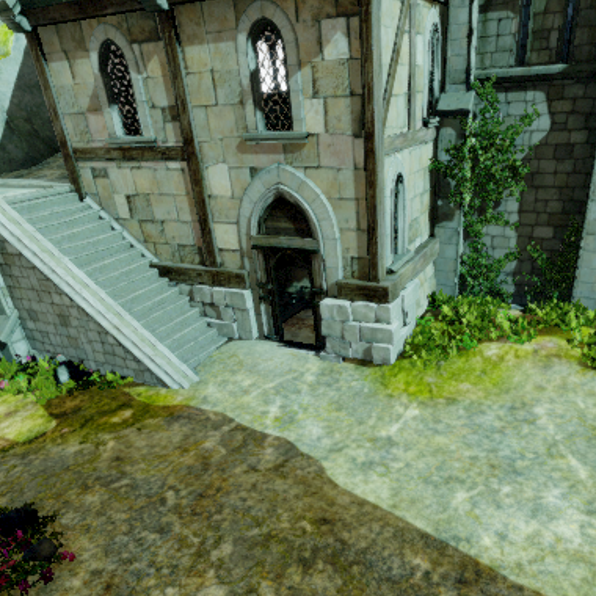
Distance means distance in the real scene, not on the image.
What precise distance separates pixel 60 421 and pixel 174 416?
2.37m

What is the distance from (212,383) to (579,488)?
7.69 meters

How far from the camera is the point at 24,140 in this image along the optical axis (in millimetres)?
17484

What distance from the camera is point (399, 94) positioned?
35.8ft

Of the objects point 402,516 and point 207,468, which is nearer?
point 402,516

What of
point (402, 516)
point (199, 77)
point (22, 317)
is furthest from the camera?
point (22, 317)

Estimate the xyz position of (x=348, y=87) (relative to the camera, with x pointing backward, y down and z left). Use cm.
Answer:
(-989, -376, -100)

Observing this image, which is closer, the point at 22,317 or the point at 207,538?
the point at 207,538

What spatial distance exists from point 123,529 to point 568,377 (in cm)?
872

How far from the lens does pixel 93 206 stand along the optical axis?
46.9 feet

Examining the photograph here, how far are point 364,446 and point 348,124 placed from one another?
6.05 m

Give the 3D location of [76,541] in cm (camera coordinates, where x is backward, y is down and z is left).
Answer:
(-726, 361, 324)

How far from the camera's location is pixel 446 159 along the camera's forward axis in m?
13.2

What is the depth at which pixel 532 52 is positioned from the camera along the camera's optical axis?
1223cm

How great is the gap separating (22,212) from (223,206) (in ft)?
15.9

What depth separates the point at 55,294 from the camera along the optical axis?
12.1 metres

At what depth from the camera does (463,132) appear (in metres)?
12.9

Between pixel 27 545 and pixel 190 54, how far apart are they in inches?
374

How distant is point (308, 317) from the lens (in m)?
13.8

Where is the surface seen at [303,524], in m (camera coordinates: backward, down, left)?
(-6.99, 3.35, -0.08)

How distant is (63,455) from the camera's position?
939 centimetres

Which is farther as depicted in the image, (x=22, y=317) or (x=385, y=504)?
(x=22, y=317)

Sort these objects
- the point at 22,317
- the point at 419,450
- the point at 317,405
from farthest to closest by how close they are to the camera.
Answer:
the point at 22,317 → the point at 317,405 → the point at 419,450
